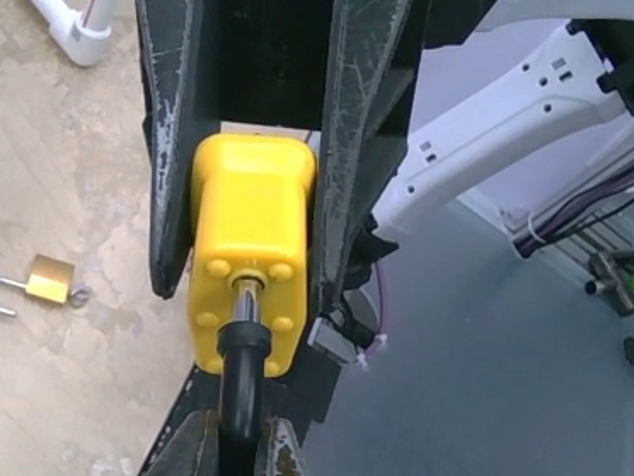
Point (x=631, y=461) appears at a camera distance of 836mm.
Point (x=554, y=376) appears at a camera distance of 837mm.
Point (x=438, y=94) sits 858mm from the camera.
The distance between the lens and point (x=314, y=116) is 225mm.
The vector from point (x=314, y=116) to point (x=631, y=461) has a length of 768mm.
The depth of point (x=527, y=104) is 525mm.
The camera is separated from point (x=319, y=261) by 163mm.
